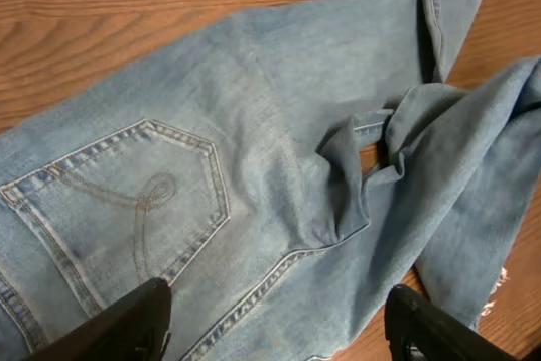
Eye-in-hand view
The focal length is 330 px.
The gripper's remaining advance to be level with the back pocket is one hundred sixty-one millimetres.
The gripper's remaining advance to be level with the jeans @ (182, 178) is one hundred eighty-eight millimetres.
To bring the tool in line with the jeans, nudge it left.
